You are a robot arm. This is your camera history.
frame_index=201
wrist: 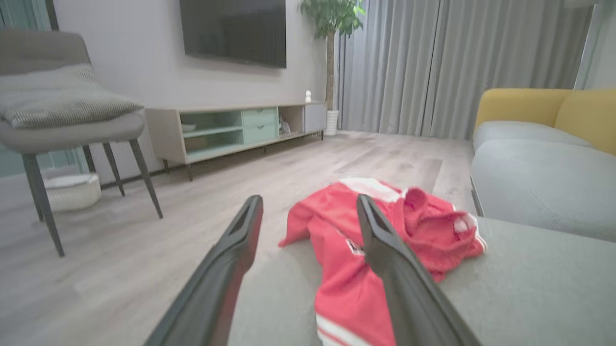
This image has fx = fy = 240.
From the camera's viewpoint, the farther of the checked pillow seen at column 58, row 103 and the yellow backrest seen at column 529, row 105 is the yellow backrest.
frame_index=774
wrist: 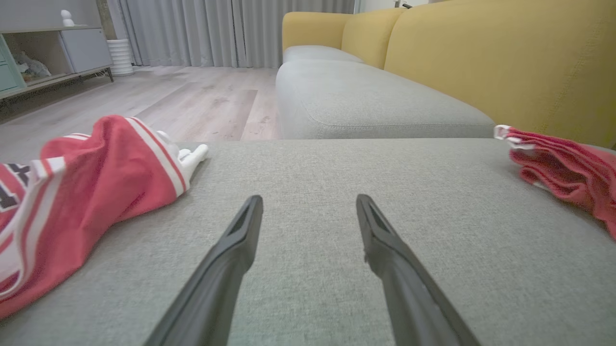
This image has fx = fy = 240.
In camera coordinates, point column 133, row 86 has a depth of 2.18m.
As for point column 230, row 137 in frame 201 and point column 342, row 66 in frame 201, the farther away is point column 342, row 66 in frame 201.
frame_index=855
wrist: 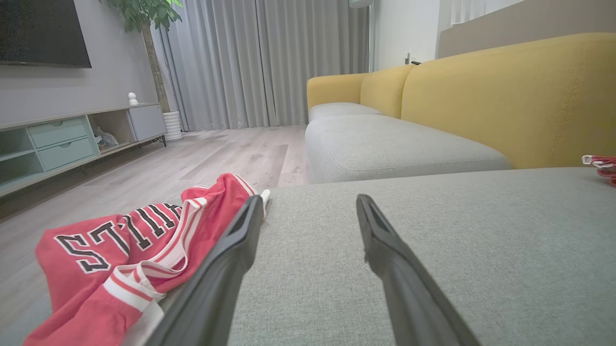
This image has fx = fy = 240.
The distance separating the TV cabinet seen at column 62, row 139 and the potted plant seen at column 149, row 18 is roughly 1.95m.
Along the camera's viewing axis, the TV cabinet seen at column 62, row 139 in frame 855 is 1.53m out.
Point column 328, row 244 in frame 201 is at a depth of 0.28m.
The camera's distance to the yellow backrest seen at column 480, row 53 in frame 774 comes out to 0.75m.
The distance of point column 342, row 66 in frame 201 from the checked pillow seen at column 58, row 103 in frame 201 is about 3.73m.
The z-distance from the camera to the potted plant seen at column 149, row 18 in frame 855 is 2.63m.
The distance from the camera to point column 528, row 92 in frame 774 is 0.60m.
